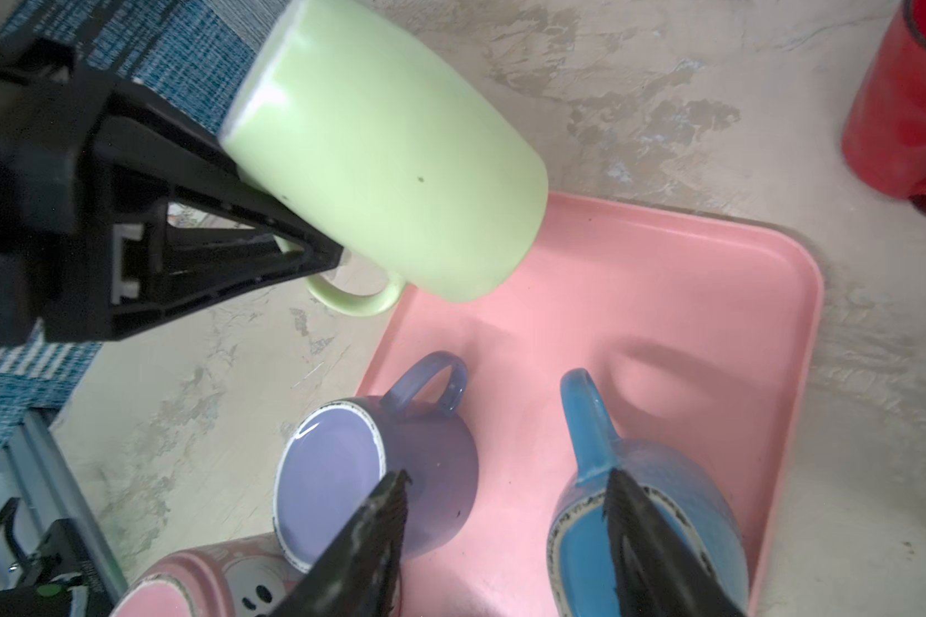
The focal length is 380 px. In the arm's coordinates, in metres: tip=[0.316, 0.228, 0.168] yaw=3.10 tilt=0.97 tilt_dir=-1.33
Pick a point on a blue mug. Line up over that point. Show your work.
Blue mug: at (607, 456)
Where the gripper would land: (599, 484)
Offset right in the image ≈ 0.019 m
Offset up in the image ≈ 0.011 m
Image right, in the arm's axes = (cos(yaw), sin(yaw)) = (cos(3.10), sin(3.10)) = (-0.999, 0.042)
Image up, in the arm's axes = (-sin(yaw), cos(yaw)) = (-0.042, -0.999)
Move = offset right * image right + offset up * image up = 0.019 * (-0.999, 0.042) + 0.011 * (-0.042, -0.999) = (-0.019, -0.010) m
Target = tip + move = (0.316, 0.228) + (-0.019, -0.010) = (0.297, 0.218) m
Distance to move = sqrt((-0.019)^2 + (-0.010)^2) = 0.021 m
Already lined up (within 0.02 m)? 0.021 >= 0.02, so no
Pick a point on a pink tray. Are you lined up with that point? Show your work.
Pink tray: at (669, 301)
Where the gripper would land: (599, 484)
Offset right in the image ≈ 0.057 m
Offset up in the image ≈ 0.098 m
Image right, in the arm's axes = (cos(yaw), sin(yaw)) = (cos(3.10), sin(3.10)) = (-0.999, 0.042)
Image up, in the arm's axes = (-sin(yaw), cos(yaw)) = (-0.042, -0.999)
Move = offset right * image right + offset up * image up = 0.057 * (-0.999, 0.042) + 0.098 * (-0.042, -0.999) = (-0.061, -0.096) m
Target = tip + move = (0.316, 0.228) + (-0.061, -0.096) = (0.255, 0.132) m
Distance to move = sqrt((-0.061)^2 + (-0.096)^2) = 0.114 m
Lined up (within 0.02 m)? 0.114 >= 0.02, so no
